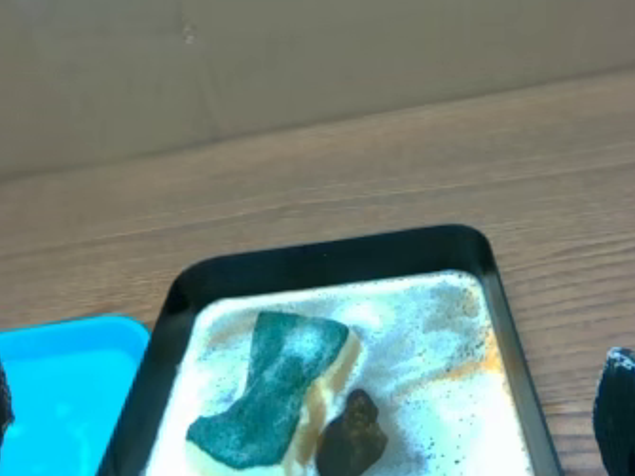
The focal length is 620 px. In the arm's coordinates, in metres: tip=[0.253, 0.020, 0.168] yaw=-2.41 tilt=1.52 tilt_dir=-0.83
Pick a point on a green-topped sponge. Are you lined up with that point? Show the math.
Green-topped sponge: at (251, 444)
Where the gripper would land if lowered vertically: below the image
Error right in the image ≈ -0.055 m
Error up in the image ≈ 0.108 m
Image right, in the arm's axes = (cos(yaw), sin(yaw)) = (cos(-2.41), sin(-2.41)) = (-0.744, -0.668)
Image up, in the arm's axes = (-sin(yaw), cos(yaw)) = (0.668, -0.744)
Move = error right * image right + error up * image up = -0.055 * (-0.744, -0.668) + 0.108 * (0.668, -0.744) = (0.113, -0.044) m
New position = tip + move = (0.253, 0.020) + (0.113, -0.044) = (0.366, -0.024) m
Distance to move = sqrt(0.113^2 + (-0.044)^2) = 0.121 m
Lined up (within 0.02 m)? 0.121 >= 0.02, so no
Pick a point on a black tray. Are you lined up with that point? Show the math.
Black tray: at (406, 253)
Where the gripper would land if lowered vertically: below the image
Error right in the image ≈ 0.029 m
Error up in the image ≈ 0.230 m
Image right, in the arm's axes = (cos(yaw), sin(yaw)) = (cos(-2.41), sin(-2.41)) = (-0.744, -0.668)
Image up, in the arm's axes = (-sin(yaw), cos(yaw)) = (0.668, -0.744)
Move = error right * image right + error up * image up = 0.029 * (-0.744, -0.668) + 0.230 * (0.668, -0.744) = (0.132, -0.190) m
New position = tip + move = (0.253, 0.020) + (0.132, -0.190) = (0.385, -0.170) m
Distance to move = sqrt(0.132^2 + (-0.190)^2) = 0.231 m
Lined up (within 0.02 m)? 0.231 >= 0.02, so no
